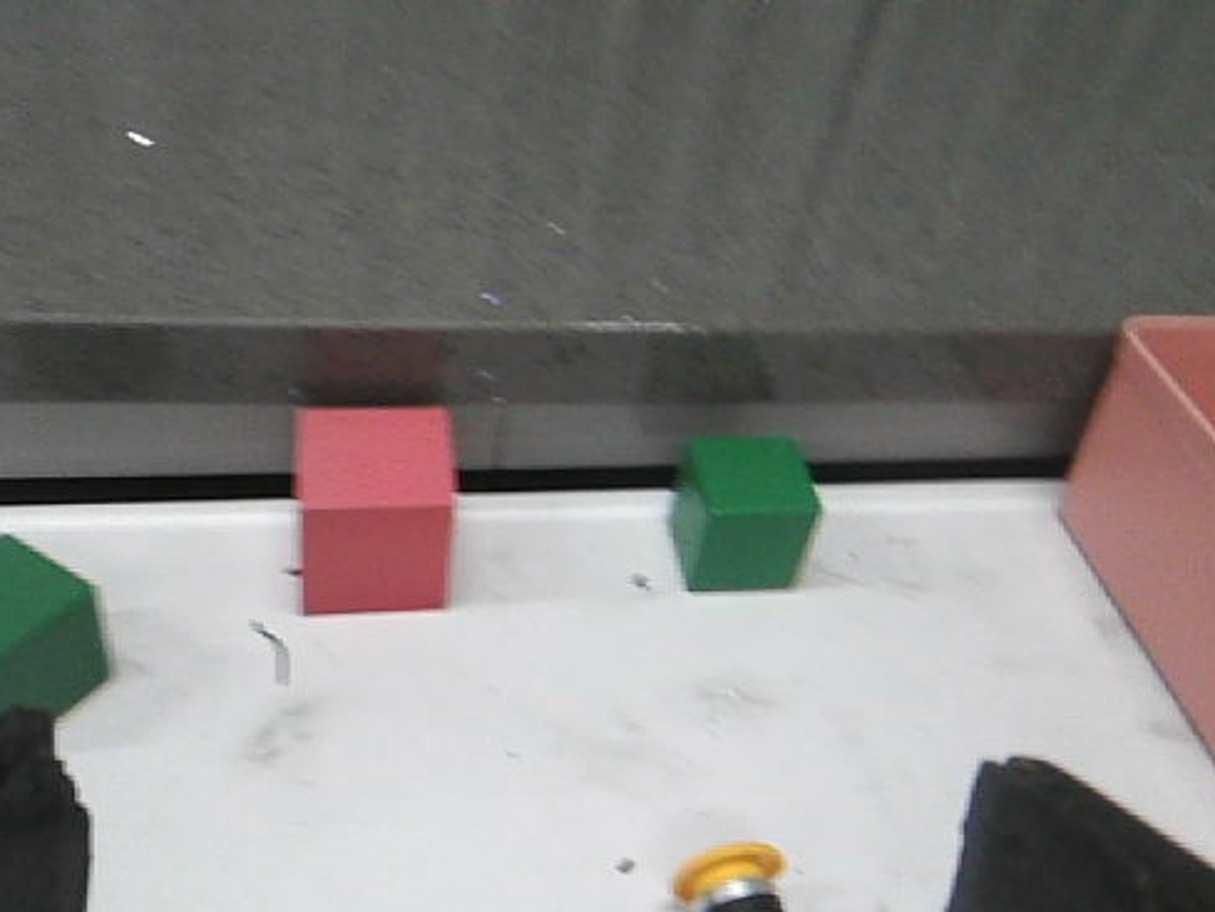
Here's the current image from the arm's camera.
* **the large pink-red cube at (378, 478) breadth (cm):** 6
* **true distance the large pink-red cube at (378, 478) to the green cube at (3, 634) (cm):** 14
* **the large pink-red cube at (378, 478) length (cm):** 8
